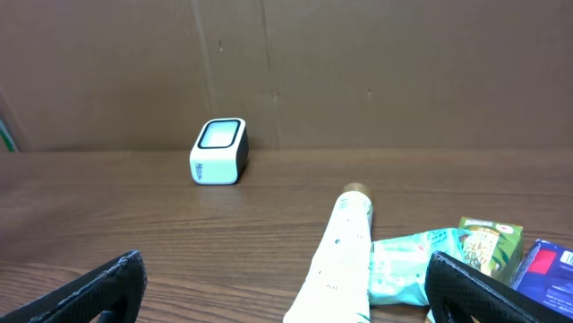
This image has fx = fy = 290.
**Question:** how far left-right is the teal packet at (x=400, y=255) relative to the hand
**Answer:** right 118 millimetres

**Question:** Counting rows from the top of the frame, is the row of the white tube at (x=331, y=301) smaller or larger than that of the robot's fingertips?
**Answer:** larger

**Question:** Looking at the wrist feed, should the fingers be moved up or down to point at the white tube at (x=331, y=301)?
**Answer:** down

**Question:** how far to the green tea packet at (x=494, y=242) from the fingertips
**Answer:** 259 millimetres

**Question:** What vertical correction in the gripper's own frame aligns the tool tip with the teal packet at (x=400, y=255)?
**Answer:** down 139 millimetres

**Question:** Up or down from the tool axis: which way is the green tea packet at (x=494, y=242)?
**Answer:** down

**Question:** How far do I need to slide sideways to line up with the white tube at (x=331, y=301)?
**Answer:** right 42 millimetres

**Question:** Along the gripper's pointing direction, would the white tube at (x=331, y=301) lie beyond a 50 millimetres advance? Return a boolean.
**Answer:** true

